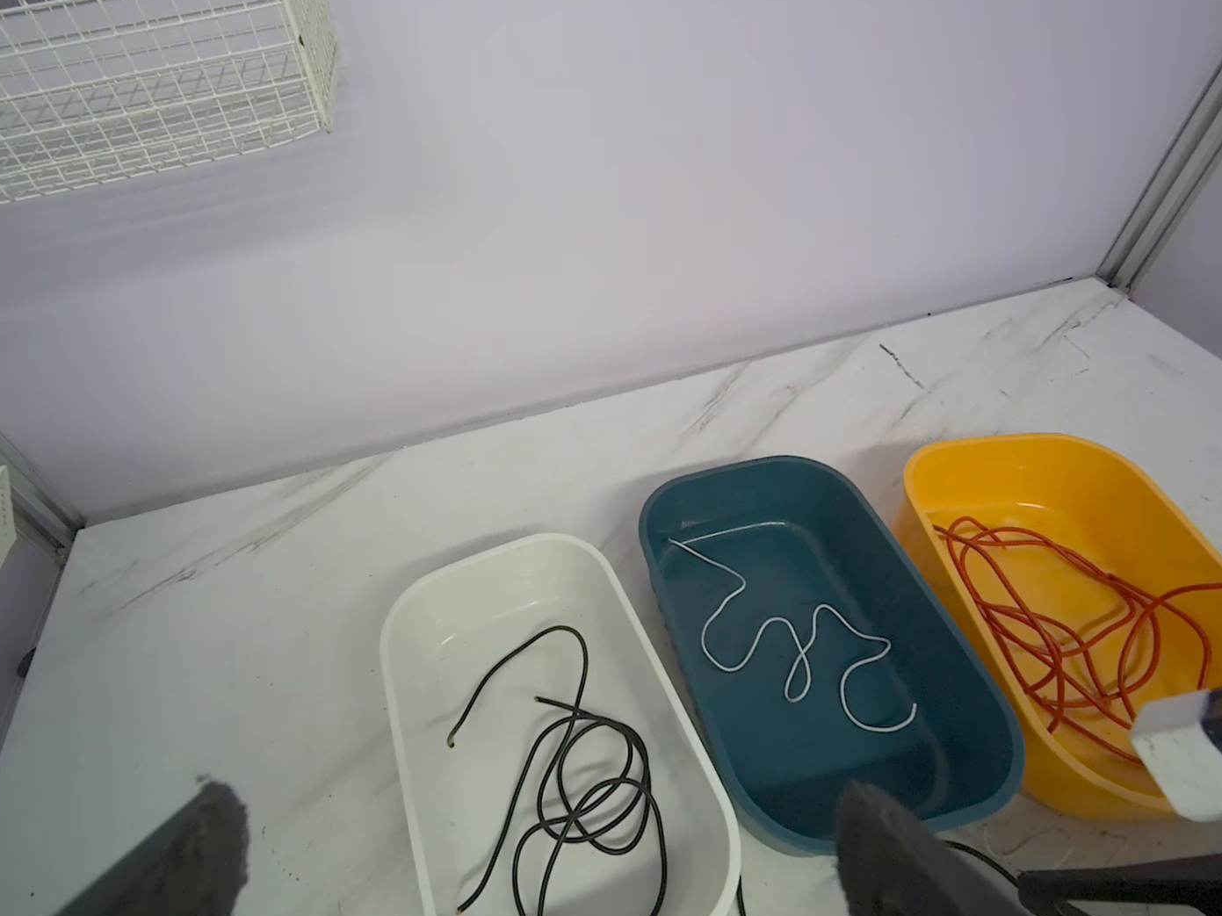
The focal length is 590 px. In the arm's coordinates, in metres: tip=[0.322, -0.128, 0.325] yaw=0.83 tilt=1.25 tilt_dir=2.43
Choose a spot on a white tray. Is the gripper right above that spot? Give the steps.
White tray: at (536, 582)
Spot straight below the gripper: below the picture
Offset right in the picture ≈ -0.030 m
Offset up in the picture ≈ 0.239 m
Picture right, in the arm's axes = (cos(yaw), sin(yaw)) = (cos(0.83), sin(0.83)) = (0.675, 0.738)
Picture up, in the arm's axes = (-sin(yaw), cos(yaw)) = (-0.738, 0.675)
Move = offset right × picture right + offset up × picture up = -0.030 × (0.675, 0.738) + 0.239 × (-0.738, 0.675) = (-0.197, 0.139) m
New position = tip + move = (0.322, -0.128) + (-0.197, 0.139) = (0.125, 0.011) m
Length of the move = √((-0.197)² + 0.139²) = 0.241 m
Lined up (within 0.02 m)? 0.241 ≥ 0.02, so no
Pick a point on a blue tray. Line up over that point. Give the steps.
Blue tray: at (776, 516)
Spot straight below the gripper: below the picture
Offset right in the picture ≈ 0.166 m
Offset up in the picture ≈ 0.293 m
Picture right, in the arm's axes = (cos(yaw), sin(yaw)) = (cos(0.83), sin(0.83)) = (0.675, 0.738)
Picture up, in the arm's axes = (-sin(yaw), cos(yaw)) = (-0.738, 0.675)
Move = offset right × picture right + offset up × picture up = 0.166 × (0.675, 0.738) + 0.293 × (-0.738, 0.675) = (-0.104, 0.320) m
New position = tip + move = (0.322, -0.128) + (-0.104, 0.320) = (0.218, 0.192) m
Length of the move = √((-0.104)² + 0.320²) = 0.336 m
Lined up before the move (within 0.02 m)? 0.336 ≥ 0.02, so no
